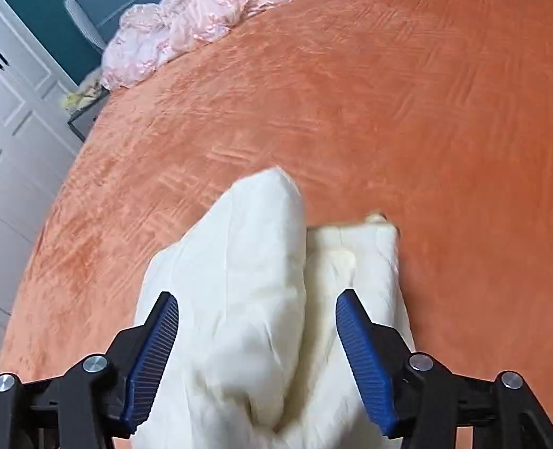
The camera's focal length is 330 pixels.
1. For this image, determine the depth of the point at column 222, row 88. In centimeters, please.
The z-distance from the camera to the point at column 222, row 88 is 79.2 cm.
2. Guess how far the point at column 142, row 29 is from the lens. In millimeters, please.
The point at column 142, row 29 lies at roughly 1224 mm from the camera.
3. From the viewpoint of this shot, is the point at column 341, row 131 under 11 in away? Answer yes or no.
No
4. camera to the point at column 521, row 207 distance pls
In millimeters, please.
The point at column 521, row 207 sits 283 mm from the camera.
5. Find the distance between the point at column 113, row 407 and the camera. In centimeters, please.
From where the picture was taken, the point at column 113, row 407 is about 6.3 cm away.
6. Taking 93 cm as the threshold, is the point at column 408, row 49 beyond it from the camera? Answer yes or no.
No
